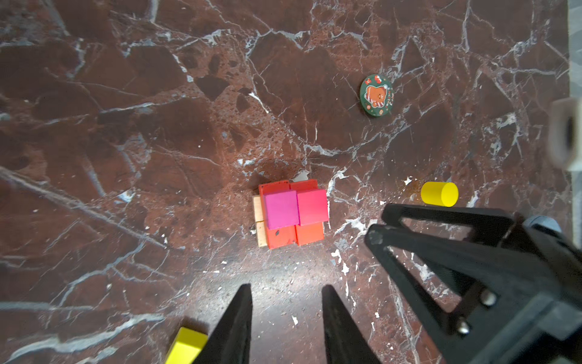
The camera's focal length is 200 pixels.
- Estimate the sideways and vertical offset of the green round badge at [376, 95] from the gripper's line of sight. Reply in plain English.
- Shift 112 millimetres to the right and 63 millimetres up.
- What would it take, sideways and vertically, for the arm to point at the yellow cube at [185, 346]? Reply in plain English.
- Needs 96 millimetres to the left and 127 millimetres down to point at the yellow cube at [185, 346].
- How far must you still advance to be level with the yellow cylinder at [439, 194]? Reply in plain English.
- I'd say 167 millimetres.
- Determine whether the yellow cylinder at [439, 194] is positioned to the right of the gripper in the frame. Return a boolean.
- true
